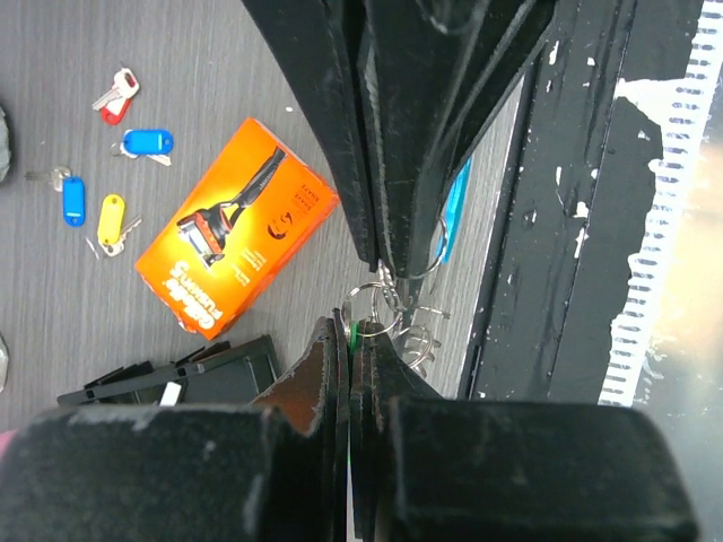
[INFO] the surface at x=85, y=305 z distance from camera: 443 mm
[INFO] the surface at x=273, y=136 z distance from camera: 383 mm
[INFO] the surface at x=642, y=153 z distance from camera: 340 mm
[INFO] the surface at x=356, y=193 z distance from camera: 103 mm
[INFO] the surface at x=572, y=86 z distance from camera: 345 mm
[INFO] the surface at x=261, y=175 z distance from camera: 374 mm
